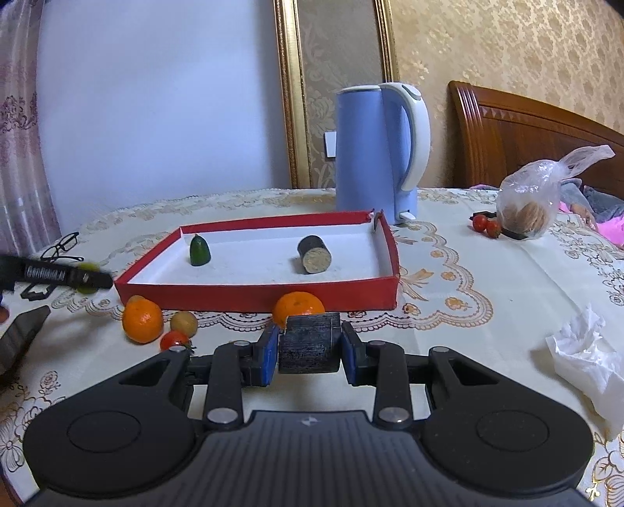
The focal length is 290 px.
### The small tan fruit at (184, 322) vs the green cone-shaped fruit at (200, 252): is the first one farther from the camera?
No

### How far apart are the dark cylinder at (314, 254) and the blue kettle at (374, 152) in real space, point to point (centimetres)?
21.1 centimetres

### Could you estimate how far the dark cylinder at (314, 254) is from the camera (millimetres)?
324 millimetres

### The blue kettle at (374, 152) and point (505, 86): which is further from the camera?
Point (505, 86)

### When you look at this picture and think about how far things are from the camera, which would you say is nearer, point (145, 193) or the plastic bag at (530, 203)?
The plastic bag at (530, 203)

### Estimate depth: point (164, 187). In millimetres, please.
1059 millimetres

